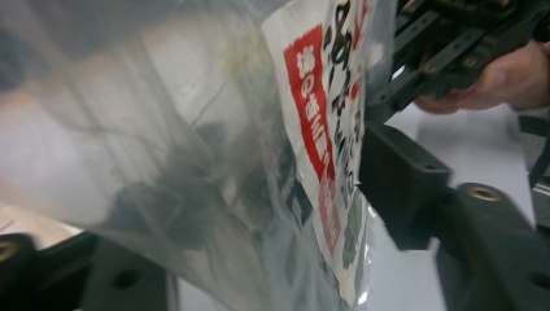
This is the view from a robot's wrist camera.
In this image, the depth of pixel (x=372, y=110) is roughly 17.1 cm.
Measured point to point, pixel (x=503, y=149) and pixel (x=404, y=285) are 20.6 cm apart.
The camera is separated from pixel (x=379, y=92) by 17.5 cm.
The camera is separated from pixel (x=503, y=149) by 29.2 cm.
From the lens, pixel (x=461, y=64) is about 17.3 cm away.
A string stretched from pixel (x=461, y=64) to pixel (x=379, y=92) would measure 5.3 cm.
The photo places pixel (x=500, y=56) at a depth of 17.9 cm.
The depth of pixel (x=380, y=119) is 17.6 cm.
